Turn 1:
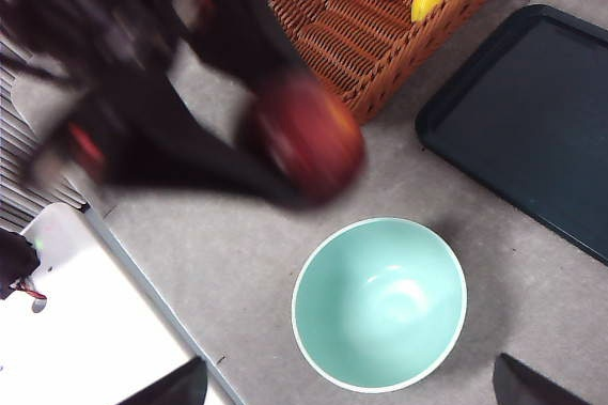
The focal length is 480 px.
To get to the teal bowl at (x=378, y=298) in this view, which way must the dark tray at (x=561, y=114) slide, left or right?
left
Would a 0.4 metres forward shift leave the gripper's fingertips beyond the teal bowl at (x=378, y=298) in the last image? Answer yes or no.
Yes
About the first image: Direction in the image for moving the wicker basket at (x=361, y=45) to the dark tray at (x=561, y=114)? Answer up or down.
down
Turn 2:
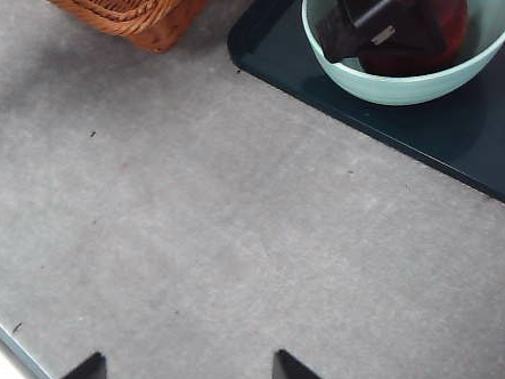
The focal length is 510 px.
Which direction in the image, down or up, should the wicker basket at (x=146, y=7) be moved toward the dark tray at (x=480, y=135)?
down
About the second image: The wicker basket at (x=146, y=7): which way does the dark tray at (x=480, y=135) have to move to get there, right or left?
left
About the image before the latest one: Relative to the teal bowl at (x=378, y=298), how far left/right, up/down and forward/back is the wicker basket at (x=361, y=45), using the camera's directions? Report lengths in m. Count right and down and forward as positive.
-0.011, -0.238, 0.094
